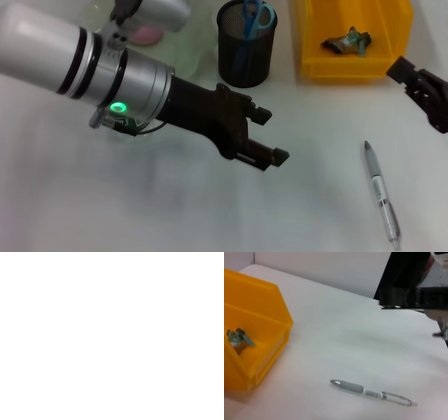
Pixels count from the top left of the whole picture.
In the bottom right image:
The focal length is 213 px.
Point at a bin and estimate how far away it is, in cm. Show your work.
Location: (277, 322)
Endpoints: (258, 279), (258, 384)
Apparent size = 384 - 279 = 105 px
Physical size: about 16.4 cm
Distance from the camera = focal length * physical size / apparent size = 213 * 16.4 / 105 = 33.3 cm
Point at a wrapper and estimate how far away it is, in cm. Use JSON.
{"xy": [238, 340], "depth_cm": 36.5}
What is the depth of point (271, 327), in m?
0.377
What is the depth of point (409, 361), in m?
0.463
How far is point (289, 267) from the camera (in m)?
0.678
